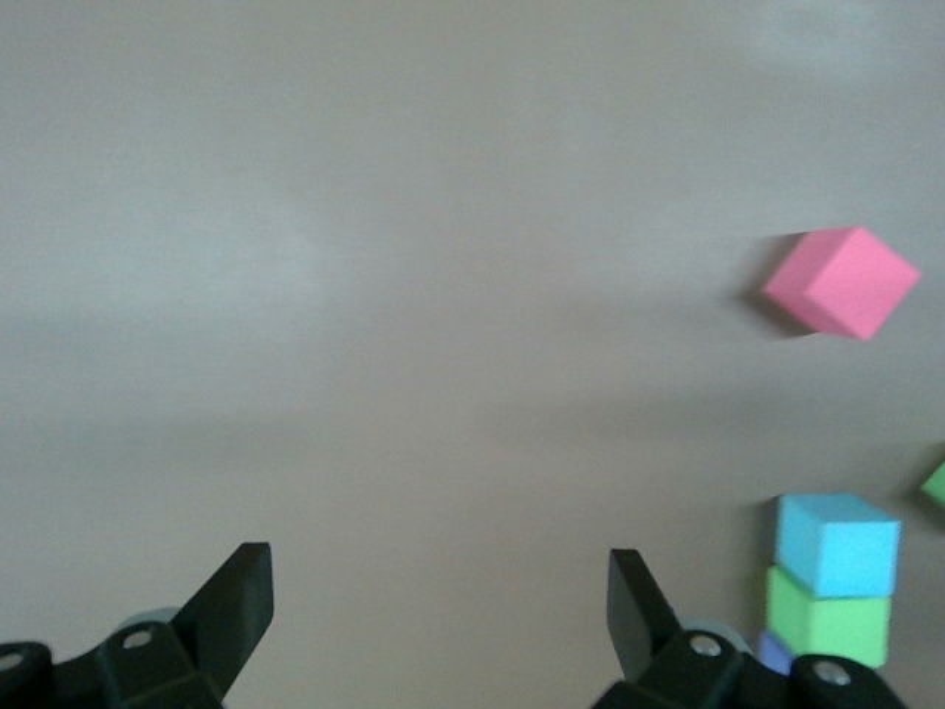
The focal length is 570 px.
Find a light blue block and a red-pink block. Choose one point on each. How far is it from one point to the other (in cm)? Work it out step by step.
Light blue block: at (837, 542), depth ≈ 43.2 cm
Red-pink block: at (842, 281), depth ≈ 40.7 cm
Difference across the image ≈ 19.6 cm
Depth difference = 43.2 − 40.7 = 2.5 cm
Straight-line distance = √(difference across the image² + depth difference²) = √(19.6² + 2.5²) = 19.8 cm
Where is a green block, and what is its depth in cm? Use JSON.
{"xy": [815, 627], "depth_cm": 43.7}
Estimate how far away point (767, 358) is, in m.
0.474
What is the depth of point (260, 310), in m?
0.460
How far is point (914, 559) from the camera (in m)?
0.502
